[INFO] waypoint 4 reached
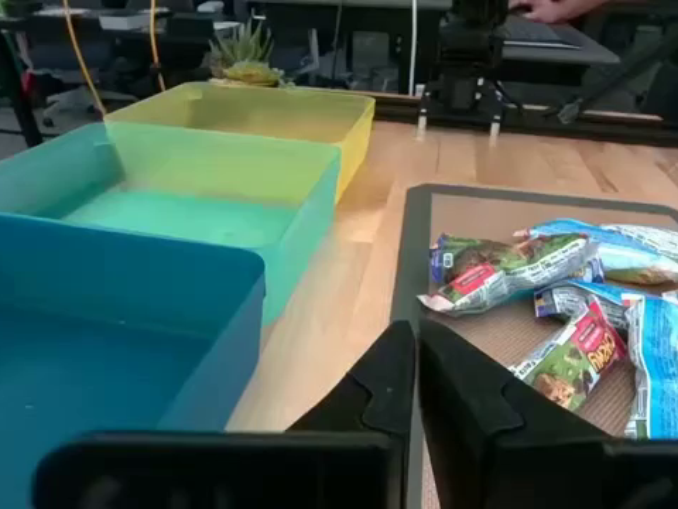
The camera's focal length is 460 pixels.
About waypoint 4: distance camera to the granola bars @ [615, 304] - 29.1 cm.
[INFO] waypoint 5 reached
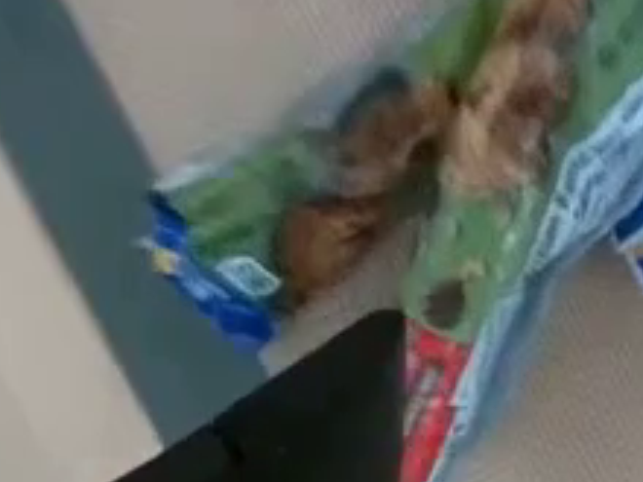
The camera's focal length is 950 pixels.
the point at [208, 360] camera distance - 19.8 cm.
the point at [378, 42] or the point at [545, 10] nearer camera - The point at [545, 10].
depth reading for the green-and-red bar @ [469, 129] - 15.0 cm.
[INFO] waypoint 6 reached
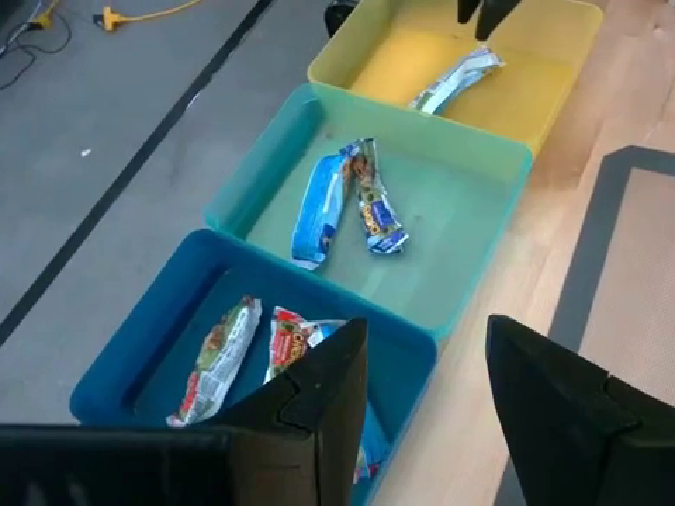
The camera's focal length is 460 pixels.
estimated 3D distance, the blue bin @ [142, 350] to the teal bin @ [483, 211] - 34.4 cm.
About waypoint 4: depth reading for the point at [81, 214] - 43.0 cm.
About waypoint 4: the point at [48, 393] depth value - 25.8 cm.
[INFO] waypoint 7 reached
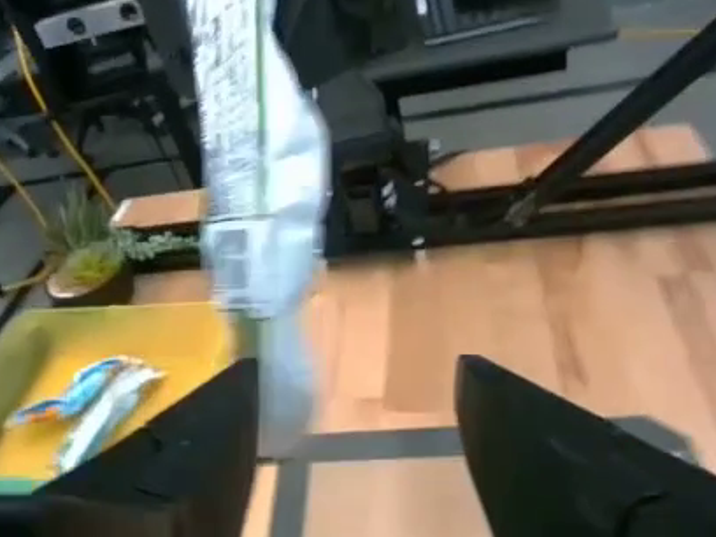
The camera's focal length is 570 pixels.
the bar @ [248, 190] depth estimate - 11.3 cm.
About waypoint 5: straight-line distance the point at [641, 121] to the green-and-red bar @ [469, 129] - 2.8 cm.
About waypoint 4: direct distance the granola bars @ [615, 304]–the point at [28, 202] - 46.1 cm.
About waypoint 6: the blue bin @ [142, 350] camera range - 42.7 cm.
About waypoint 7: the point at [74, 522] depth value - 3.7 cm.
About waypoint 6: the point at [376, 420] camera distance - 36.2 cm.
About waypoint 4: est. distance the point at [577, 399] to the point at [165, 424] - 20.4 cm.
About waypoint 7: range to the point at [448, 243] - 61.5 cm.
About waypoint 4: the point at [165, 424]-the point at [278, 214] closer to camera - The point at [165, 424].
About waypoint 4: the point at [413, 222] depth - 43.3 cm.
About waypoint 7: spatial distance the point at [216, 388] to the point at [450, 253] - 53.7 cm.
